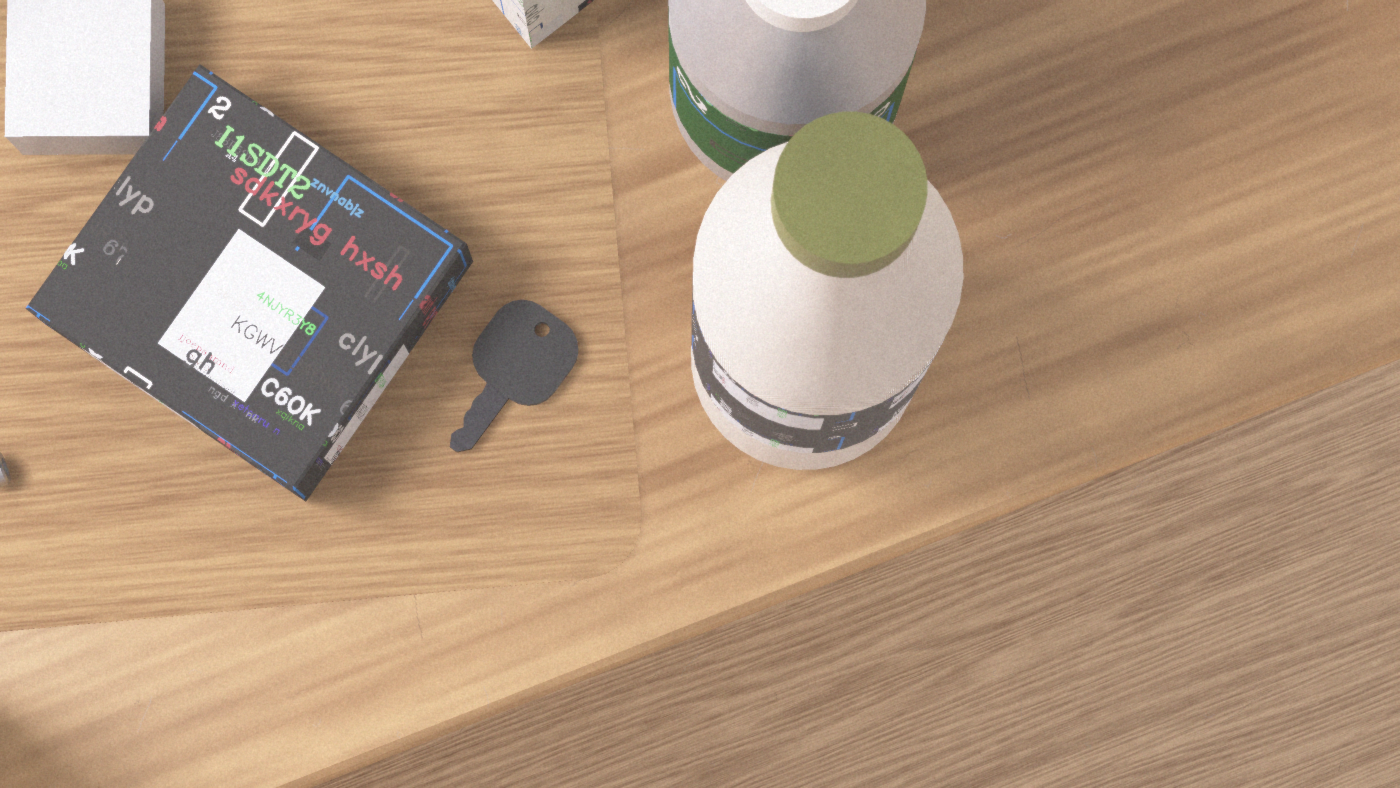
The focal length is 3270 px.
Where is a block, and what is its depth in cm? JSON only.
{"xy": [83, 75], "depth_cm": 84.6}
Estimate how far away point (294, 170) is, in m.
0.838
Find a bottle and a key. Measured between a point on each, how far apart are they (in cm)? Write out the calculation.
Bottle: pixel (822, 292), depth ≈ 66.8 cm
Key: pixel (516, 365), depth ≈ 85.8 cm
Offset across the image ≈ 7.4 cm
Depth offset = 85.8 - 66.8 = 19.0 cm
Straight-line distance = √(offset across the image² + depth offset²) = √(7.4² + 19.0²) = 20.4 cm
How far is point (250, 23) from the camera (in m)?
0.873
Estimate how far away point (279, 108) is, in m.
0.870
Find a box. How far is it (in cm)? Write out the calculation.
Location: (252, 282)
Edge pixels: (112, 186), (392, 377)
Size in pixels = √((392 - 112)² + (377 - 186)²) = 339 px
Physical size ≈ 8.6 cm
Depth = focal length × physical size / size in pixels = 3270 × 8.6 / 339 = 83.0 cm
